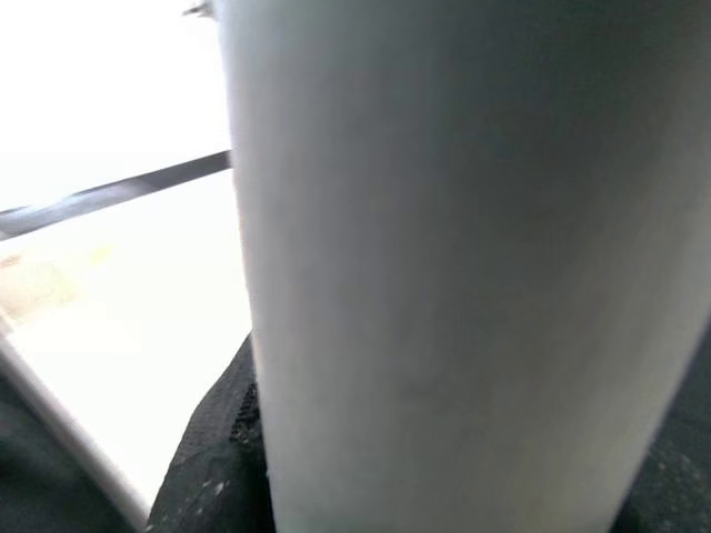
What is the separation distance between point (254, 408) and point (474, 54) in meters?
0.053

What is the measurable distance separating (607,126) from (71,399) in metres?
0.269

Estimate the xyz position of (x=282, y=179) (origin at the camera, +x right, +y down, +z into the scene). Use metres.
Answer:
(-0.008, -0.009, 0.048)

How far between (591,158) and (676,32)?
0.038 feet

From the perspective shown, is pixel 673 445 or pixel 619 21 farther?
pixel 673 445

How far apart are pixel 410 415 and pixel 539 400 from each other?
0.051 ft

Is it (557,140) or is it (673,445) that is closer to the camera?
(557,140)

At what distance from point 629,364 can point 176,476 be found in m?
0.059

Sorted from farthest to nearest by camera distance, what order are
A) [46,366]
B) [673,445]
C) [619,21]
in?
[46,366], [673,445], [619,21]

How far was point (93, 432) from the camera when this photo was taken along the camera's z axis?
215 mm

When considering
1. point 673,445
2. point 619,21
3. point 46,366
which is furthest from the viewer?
point 46,366

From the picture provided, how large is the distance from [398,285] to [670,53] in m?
0.032

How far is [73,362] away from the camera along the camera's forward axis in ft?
0.829

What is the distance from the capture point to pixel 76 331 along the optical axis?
0.273 m

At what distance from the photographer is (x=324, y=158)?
0.148 ft

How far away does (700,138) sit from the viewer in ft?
0.137

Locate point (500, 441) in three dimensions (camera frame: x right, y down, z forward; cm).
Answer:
(1.8, 2.2, 5.6)

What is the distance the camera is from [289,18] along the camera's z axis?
0.135 ft

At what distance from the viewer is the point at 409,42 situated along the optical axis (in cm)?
3.9

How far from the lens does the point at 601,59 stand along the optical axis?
38 millimetres

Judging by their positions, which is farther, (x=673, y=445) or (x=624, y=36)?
(x=673, y=445)

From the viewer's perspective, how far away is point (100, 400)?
0.231m

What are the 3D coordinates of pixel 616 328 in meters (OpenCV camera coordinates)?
(0.029, 0.007, 0.050)
